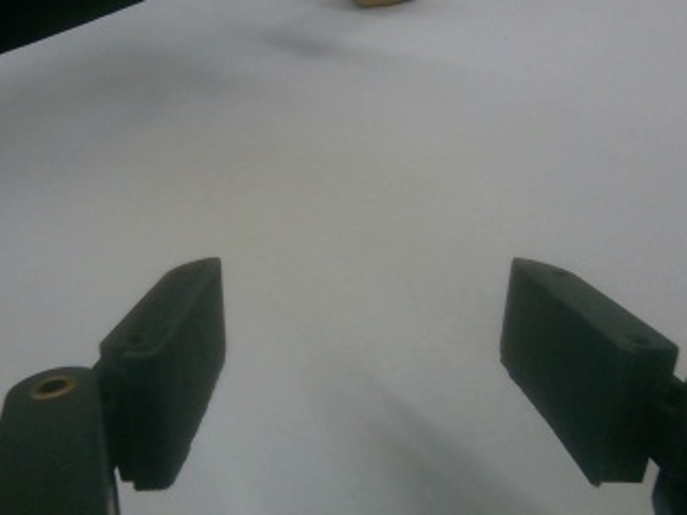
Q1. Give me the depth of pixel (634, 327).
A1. 7.4cm

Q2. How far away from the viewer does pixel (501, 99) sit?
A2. 27.5cm

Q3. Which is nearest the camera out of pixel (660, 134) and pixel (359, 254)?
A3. pixel (359, 254)

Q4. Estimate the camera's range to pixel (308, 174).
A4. 24.7cm

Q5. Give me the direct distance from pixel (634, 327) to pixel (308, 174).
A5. 19.2cm

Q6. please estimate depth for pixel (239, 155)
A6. 26.7cm

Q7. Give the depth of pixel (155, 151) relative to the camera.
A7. 28.0cm

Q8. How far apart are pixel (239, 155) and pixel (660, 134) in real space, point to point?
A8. 22.0cm

